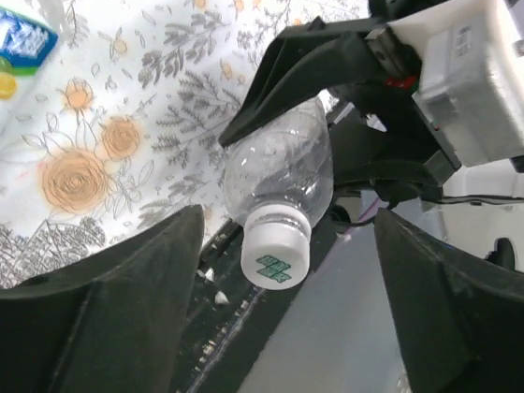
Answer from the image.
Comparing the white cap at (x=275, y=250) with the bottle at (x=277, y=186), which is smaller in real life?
the white cap
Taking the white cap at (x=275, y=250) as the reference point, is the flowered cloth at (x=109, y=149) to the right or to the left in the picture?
left
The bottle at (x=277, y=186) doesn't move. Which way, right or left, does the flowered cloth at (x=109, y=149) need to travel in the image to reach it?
right
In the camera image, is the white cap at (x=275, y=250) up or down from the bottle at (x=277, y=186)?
down
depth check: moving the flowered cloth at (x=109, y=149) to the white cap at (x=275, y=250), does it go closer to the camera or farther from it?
closer
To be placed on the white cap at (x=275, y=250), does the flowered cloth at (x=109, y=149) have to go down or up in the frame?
down
